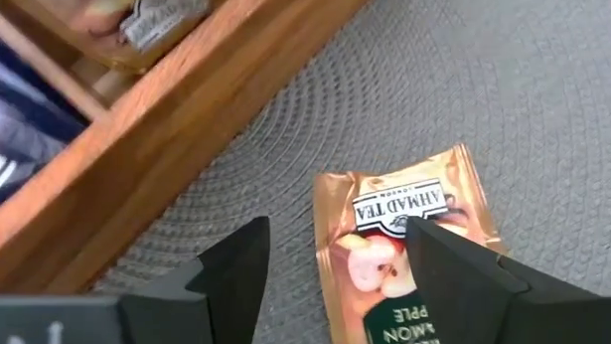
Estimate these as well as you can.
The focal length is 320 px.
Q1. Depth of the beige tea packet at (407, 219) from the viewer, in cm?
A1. 10.2 centimetres

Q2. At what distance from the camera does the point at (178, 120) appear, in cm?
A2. 9.8 centimetres

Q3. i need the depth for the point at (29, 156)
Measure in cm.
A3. 8.0 centimetres

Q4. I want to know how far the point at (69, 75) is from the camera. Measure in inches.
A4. 3.5 inches

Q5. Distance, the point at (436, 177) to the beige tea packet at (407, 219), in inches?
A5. 1.0 inches

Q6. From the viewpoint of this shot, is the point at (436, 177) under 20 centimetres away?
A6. yes

